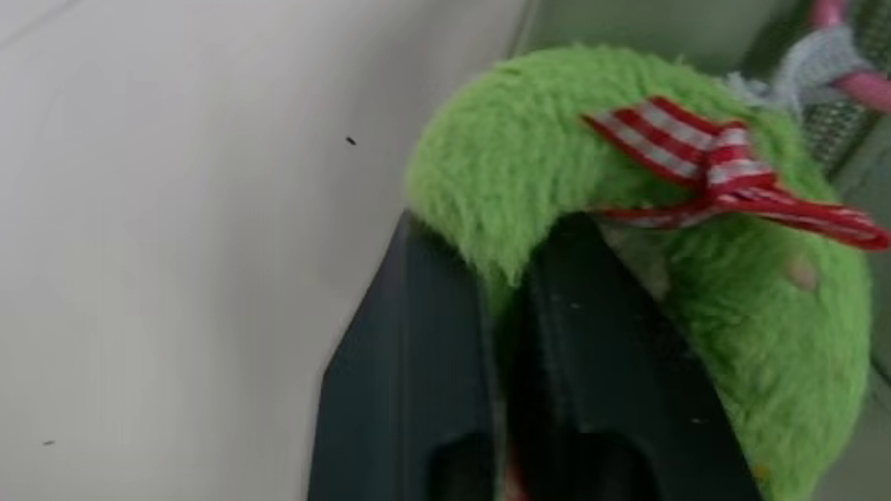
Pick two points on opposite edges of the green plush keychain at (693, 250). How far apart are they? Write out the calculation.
Real size ≈ 5.4 cm
Opposite edges: (463, 90), (866, 371)
Size in the image = √((866 − 463)² + (371 − 90)²) = 491 px
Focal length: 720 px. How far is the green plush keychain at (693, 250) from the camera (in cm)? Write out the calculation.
Distance from the camera = focal length × real size / size in the image = 720 × 5.4 / 491 = 7.9 cm
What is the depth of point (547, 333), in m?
0.065
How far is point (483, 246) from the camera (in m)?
0.072
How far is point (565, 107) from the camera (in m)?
0.078
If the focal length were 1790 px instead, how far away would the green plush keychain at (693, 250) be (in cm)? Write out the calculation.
Distance from the camera = focal length × real size / size in the image = 1790 × 5.4 / 491 = 19.7 cm
